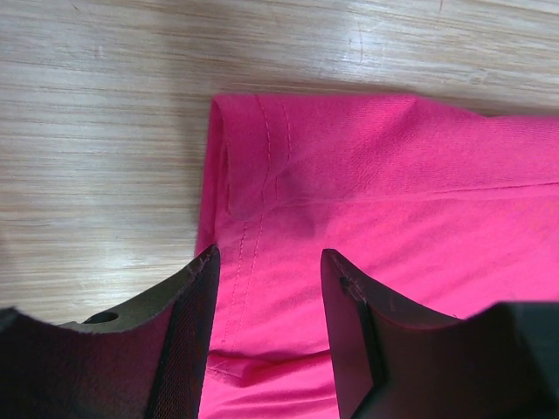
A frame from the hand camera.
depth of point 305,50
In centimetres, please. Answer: 10.8
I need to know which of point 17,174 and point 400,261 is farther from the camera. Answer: point 400,261
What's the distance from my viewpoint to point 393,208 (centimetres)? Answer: 15.8
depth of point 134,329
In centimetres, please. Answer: 6.2
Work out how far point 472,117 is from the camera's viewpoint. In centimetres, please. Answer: 12.5
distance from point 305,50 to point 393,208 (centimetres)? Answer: 8.3
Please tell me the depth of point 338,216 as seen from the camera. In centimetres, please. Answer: 15.5
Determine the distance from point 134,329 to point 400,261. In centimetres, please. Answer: 15.0
